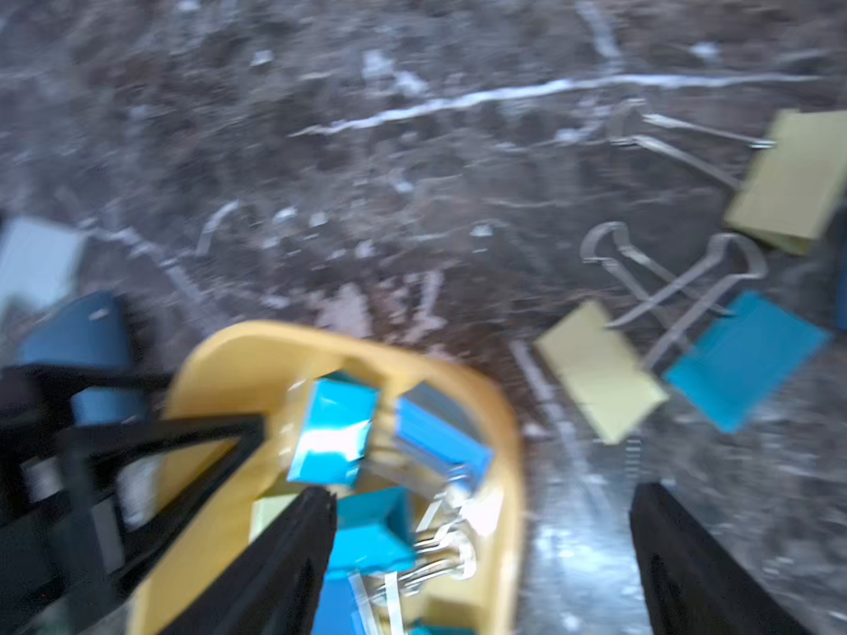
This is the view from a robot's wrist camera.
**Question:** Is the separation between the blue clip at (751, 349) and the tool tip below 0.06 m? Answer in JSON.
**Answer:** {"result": false}

